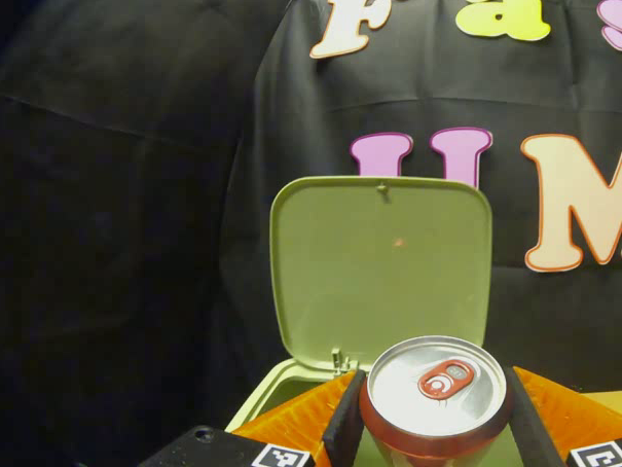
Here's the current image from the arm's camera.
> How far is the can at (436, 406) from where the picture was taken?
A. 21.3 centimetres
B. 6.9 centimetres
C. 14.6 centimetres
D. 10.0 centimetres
D
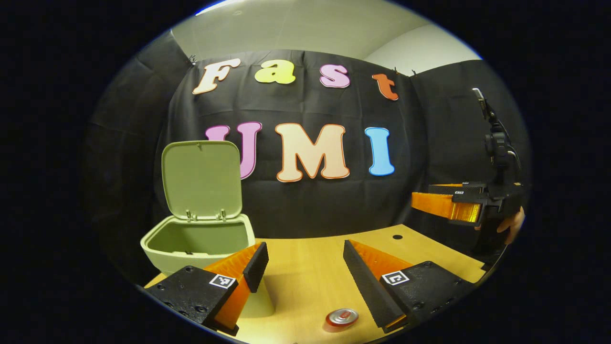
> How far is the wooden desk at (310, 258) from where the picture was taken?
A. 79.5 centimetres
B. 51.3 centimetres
B
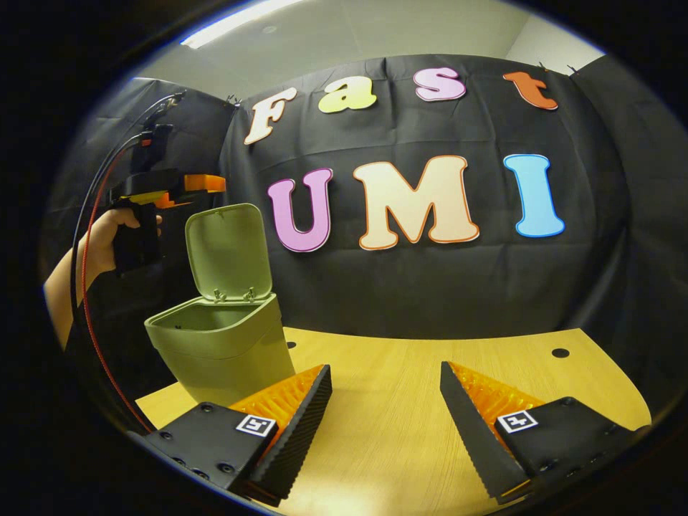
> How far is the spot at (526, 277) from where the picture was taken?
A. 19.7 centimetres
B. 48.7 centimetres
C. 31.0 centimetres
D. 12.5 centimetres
B
